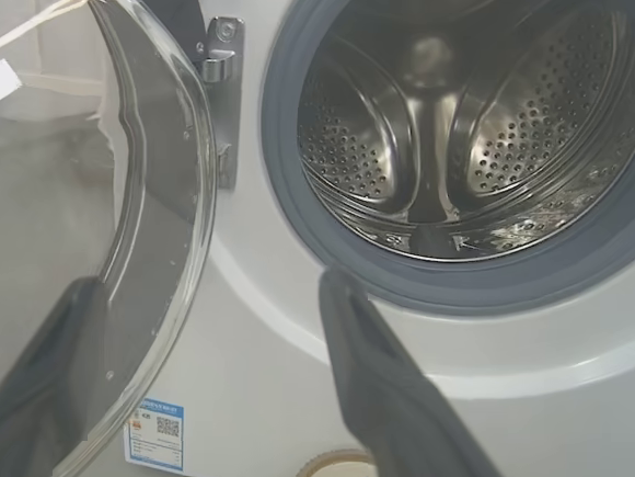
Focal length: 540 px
Q: Which is nearer to us in this shot, pixel (x=468, y=281) or pixel (x=383, y=449)?
A: Pixel (x=383, y=449).
Q: How far is pixel (x=143, y=470) away from pixel (x=252, y=368)?
A: About 0.242 meters.
Q: Give the depth of pixel (x=590, y=447) relative to the camera.
A: About 0.537 meters.
Q: Tell me if pixel (x=593, y=40) is beyond 0.3 meters from the camera. (Y/N)
A: Y.
Q: For this image, determine the depth of pixel (x=252, y=368).
A: About 0.533 meters.
Q: Range to pixel (x=505, y=363)?
A: About 0.524 meters.
Q: please estimate depth for pixel (x=143, y=470)
A: About 0.641 meters.
Q: Quick check: how far is pixel (x=383, y=449) from pixel (x=505, y=363)?
A: About 0.483 meters.
